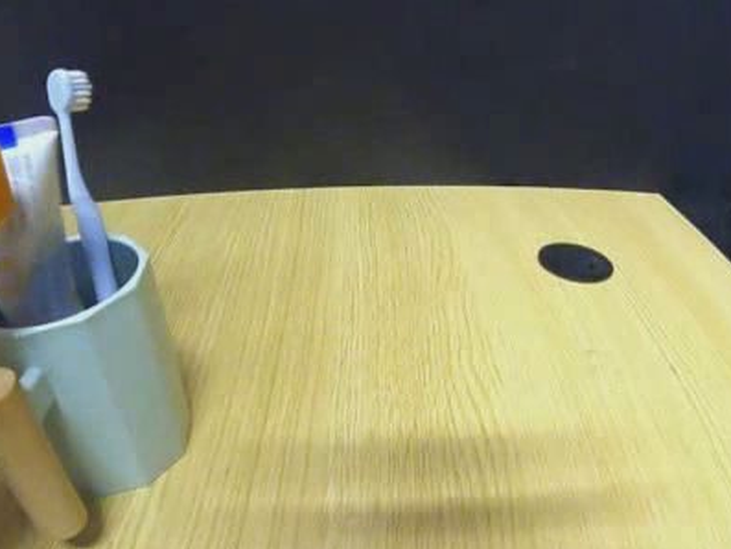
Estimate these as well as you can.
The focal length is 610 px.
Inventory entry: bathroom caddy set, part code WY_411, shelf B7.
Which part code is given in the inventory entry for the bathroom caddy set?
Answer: WY_411
What's the depth of the white toothbrush at (x=92, y=240) in this frame?
Answer: About 8.6 inches.
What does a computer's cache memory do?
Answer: It keeps frequently used data close at hand so the processor can get to it faster.
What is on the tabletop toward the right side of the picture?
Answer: A flat, round black disc
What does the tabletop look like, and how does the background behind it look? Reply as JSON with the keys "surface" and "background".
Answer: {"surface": "light wood grain", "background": "dark, nearly black"}
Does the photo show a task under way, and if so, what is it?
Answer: No task is clearly under way; the items are just sitting on the table.
Compute the depth difference, the wooden desktop at (x=520, y=446) minus the spot at pixel (x=604, y=537).
Answer: About 1.8 inches.
